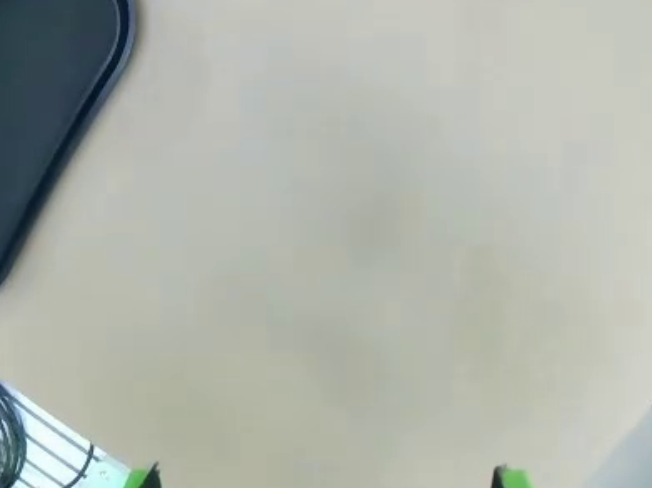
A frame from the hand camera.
Query: How far is pixel [162, 144] from where the picture was taken in cm? Tell me briefly.
Result: It's roughly 35.9 centimetres from the lens.
Query: Find the distance between pixel [529, 17] and the camera. (Unit: cm) Tell me briefly.
Result: Its depth is about 34.5 centimetres.
Query: In this picture, how far from the camera is pixel [447, 467] in cm? Tell me briefly.
Result: Around 40.8 centimetres.
Query: How far back from the lens is pixel [204, 227] in cm? Tell me briefly.
Result: It's about 37.0 centimetres away.
Query: For this image, determine the depth of pixel [454, 445]. (Unit: cm) Tell me briefly.
Result: Approximately 40.5 centimetres.
Query: How far is pixel [447, 467] from pixel [162, 144] in cm? Tell me briefly.
Result: It comes to 29.9 centimetres.
Query: How far off is pixel [537, 195] from whoever took this picture in cm? Tell me briefly.
Result: Around 36.9 centimetres.
